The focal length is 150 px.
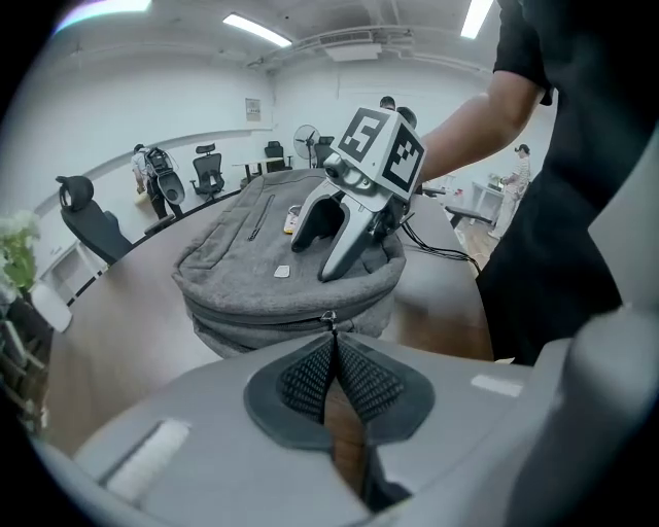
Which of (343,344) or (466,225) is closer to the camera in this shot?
(343,344)

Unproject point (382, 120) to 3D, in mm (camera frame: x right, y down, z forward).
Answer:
(44, -120, 105)

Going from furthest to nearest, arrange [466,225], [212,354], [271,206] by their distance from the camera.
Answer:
[466,225]
[271,206]
[212,354]

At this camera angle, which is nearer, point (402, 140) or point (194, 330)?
point (402, 140)

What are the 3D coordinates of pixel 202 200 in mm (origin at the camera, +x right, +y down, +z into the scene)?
(-2438, -1123, 2341)

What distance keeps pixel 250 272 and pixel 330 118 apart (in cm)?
383.9

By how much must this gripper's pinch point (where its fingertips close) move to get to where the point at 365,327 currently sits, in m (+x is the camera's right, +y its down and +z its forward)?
(0.026, 0.016, 0.038)

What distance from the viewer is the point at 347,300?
0.127m

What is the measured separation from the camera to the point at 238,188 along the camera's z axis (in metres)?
3.036

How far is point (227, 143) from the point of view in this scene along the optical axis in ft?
7.719

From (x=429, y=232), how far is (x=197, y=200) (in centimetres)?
350.2

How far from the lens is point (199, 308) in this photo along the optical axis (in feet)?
0.415

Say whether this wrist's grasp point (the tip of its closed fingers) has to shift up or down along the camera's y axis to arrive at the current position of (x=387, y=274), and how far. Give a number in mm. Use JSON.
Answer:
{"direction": "up", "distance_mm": 38}

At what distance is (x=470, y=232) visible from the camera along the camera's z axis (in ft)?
6.735

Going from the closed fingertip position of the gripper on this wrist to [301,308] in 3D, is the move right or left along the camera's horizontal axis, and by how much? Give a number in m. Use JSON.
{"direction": "left", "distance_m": 0.034}

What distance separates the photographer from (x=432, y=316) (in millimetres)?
173

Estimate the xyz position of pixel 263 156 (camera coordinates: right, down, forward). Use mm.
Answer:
(-1686, -2535, 3256)

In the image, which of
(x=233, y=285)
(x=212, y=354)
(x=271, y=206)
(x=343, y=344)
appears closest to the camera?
(x=343, y=344)

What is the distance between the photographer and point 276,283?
17.9cm

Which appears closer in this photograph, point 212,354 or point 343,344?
point 343,344

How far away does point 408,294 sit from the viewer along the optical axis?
0.201 meters

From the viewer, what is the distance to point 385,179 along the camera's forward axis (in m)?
0.125

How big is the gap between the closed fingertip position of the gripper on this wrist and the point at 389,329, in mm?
82

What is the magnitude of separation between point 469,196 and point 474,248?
5.033 feet

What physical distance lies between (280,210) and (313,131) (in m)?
3.592

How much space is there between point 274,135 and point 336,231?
4.529 meters

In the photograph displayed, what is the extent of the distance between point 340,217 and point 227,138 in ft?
12.454
